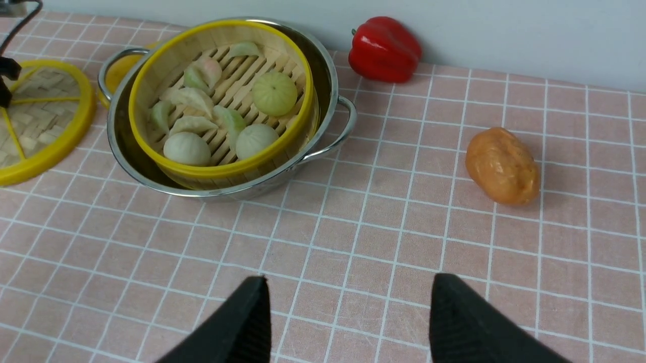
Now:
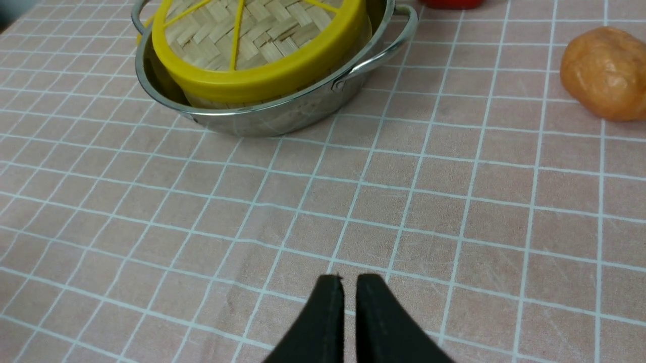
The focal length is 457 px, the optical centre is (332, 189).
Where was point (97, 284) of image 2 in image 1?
[88, 337]
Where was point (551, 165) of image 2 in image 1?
[456, 237]
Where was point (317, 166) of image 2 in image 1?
[274, 229]
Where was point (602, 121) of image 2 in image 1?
[495, 202]
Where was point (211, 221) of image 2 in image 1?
[184, 279]
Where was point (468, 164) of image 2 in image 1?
[395, 233]
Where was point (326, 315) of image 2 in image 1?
on the gripper
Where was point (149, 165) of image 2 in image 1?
[122, 223]
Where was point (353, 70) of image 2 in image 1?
[305, 158]
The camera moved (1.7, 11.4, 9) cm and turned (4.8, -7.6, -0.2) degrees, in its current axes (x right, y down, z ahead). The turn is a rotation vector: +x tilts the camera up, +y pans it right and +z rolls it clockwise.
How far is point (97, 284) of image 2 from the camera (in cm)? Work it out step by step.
Match in image 1: (88, 337)
Lens distortion: small
With the camera's turn undone = (88, 337) rotated by (-4.8, 7.6, 0.2) degrees = (155, 370)
Shift in y = 370 − 284 = 86 px
Pixels from centre = 370 − 189 = 181 px
Depth = (focal length × move down − pixels from centre × move ahead) ÷ shift = (457 × 11.4 − 181 × 9) ÷ 86 = (5209.8 − 1629) ÷ 86 = 3580.8 ÷ 86 = 41.6 cm
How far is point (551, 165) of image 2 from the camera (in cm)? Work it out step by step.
Match in image 1: (456, 237)
Lens distortion: small
With the camera's turn undone = (456, 237) rotated by (-4.8, 7.6, 0.2) degrees = (526, 280)
Shift in y = 280 − 165 = 115 px
Pixels from centre = 280 − 189 = 91 px
Depth = (focal length × move down − pixels from centre × move ahead) ÷ shift = (457 × 11.4 − 91 × 9) ÷ 115 = (5209.8 − 819) ÷ 115 = 4390.8 ÷ 115 = 38.2 cm
